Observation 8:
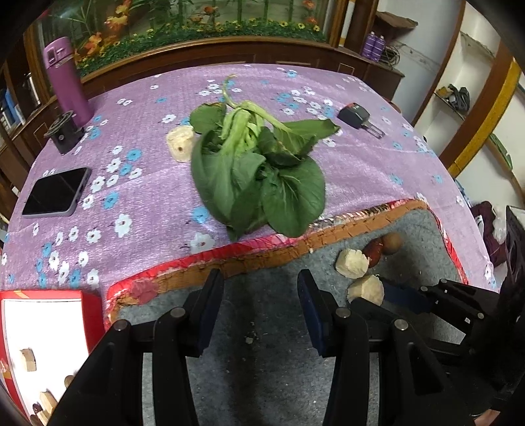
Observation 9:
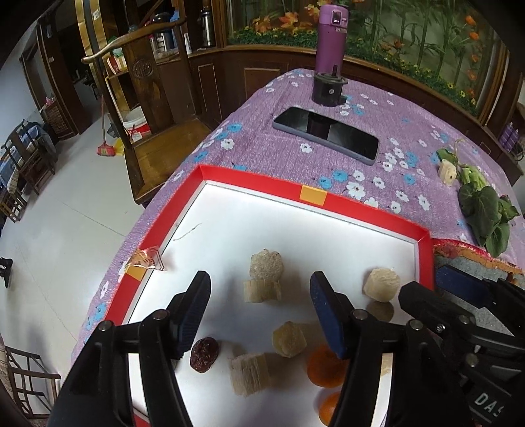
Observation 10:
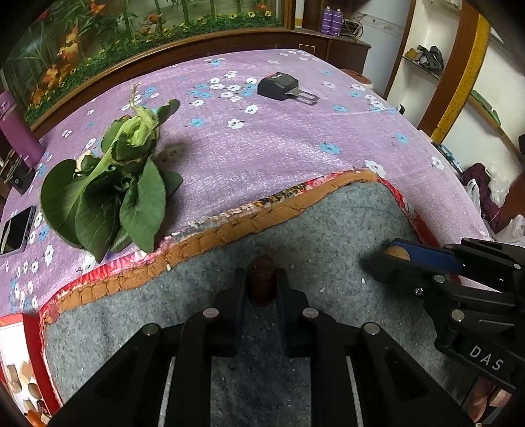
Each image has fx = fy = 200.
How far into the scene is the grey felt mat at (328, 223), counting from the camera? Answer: 14.4 cm.
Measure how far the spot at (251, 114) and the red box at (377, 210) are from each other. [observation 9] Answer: 24.7 cm.
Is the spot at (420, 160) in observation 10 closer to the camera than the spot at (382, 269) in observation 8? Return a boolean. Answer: False
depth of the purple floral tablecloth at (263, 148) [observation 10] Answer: 19.2 cm.
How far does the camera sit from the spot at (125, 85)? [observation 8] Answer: 34.4 cm.
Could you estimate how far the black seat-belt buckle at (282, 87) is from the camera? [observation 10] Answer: 22.7 cm.
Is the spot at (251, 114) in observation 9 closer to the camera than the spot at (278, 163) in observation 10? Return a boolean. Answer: False
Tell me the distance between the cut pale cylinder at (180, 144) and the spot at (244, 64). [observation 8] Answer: 33.9 cm.
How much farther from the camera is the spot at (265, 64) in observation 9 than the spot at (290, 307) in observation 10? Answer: 85.1 cm.
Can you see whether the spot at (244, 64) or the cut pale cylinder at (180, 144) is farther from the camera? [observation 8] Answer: The spot at (244, 64).
